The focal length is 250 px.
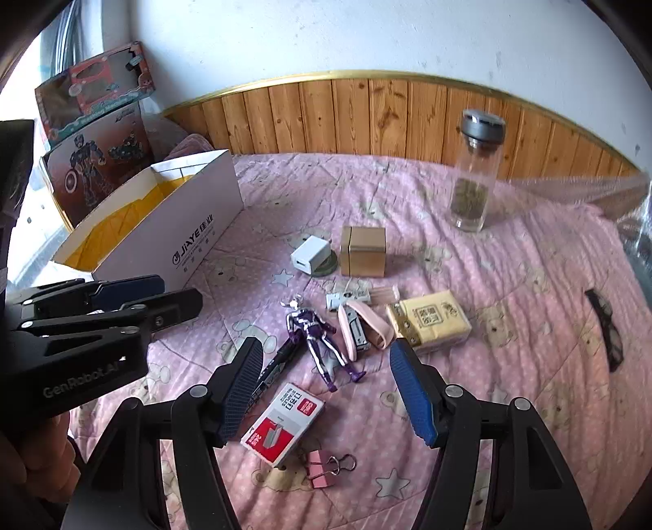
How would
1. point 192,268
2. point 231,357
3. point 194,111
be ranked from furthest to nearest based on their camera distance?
1. point 194,111
2. point 192,268
3. point 231,357

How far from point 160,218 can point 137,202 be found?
0.25 meters

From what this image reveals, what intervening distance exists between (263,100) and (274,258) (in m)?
0.52

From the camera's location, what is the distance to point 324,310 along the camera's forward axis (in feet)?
0.89

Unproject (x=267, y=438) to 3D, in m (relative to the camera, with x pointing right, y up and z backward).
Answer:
(-0.046, -0.127, -0.163)

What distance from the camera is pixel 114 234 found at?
34.9 centimetres

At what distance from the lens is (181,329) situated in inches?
10.39

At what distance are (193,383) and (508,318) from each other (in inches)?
13.91

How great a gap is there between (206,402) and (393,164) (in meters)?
0.58

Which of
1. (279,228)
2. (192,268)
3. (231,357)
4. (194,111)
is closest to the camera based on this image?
(231,357)

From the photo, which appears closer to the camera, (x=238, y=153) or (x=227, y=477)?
(x=227, y=477)

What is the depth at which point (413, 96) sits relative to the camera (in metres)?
0.43

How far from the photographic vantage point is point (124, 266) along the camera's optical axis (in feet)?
0.67

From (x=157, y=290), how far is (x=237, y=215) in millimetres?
305

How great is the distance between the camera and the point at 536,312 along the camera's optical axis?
0.759 feet

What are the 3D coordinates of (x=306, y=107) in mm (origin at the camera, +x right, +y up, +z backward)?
(-50, 437, -541)

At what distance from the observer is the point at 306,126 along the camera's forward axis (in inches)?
22.95

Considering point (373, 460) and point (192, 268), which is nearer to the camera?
point (373, 460)

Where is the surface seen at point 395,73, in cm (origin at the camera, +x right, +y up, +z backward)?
(15.6, 45.4, -41.1)

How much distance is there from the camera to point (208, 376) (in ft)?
0.72

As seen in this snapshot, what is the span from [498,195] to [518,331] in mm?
349

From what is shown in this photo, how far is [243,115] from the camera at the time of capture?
607mm

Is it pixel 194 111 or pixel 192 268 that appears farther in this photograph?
pixel 194 111
